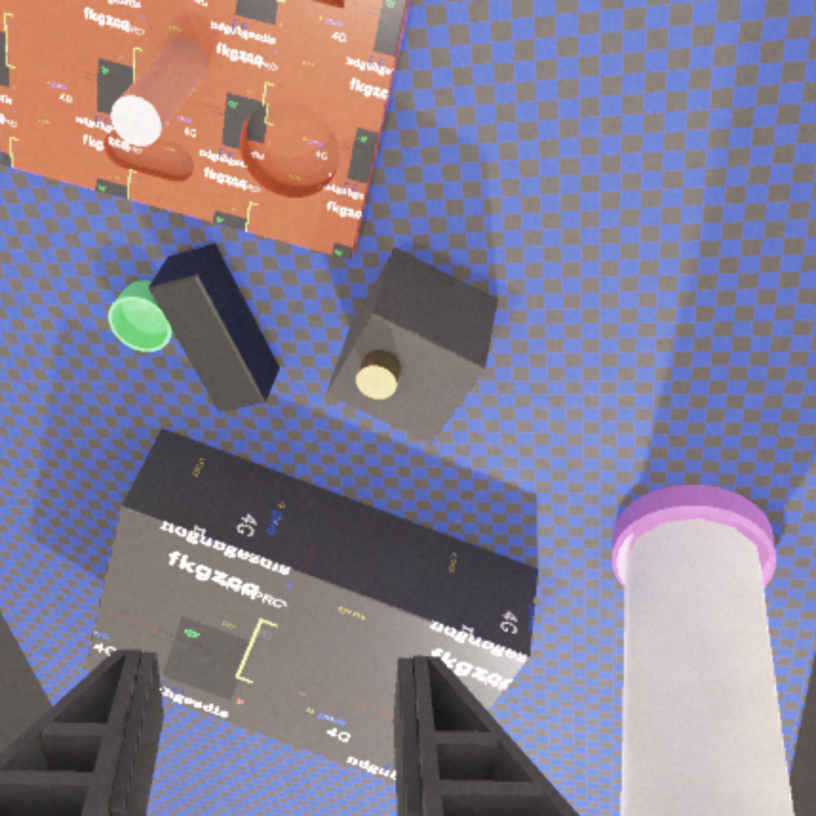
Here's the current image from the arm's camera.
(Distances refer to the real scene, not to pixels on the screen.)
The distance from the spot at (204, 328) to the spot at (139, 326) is 6.4 centimetres.
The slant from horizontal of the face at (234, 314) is 90°.
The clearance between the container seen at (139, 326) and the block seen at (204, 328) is 0.9 centimetres.
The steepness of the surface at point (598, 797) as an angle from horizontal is 0°.
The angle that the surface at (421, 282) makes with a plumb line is 0°.
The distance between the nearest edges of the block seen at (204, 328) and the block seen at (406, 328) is 5.0 centimetres.
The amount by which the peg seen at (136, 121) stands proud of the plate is 6.4 centimetres.
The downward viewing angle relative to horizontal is 50°.
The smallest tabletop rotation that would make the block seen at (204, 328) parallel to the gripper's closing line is 66°.
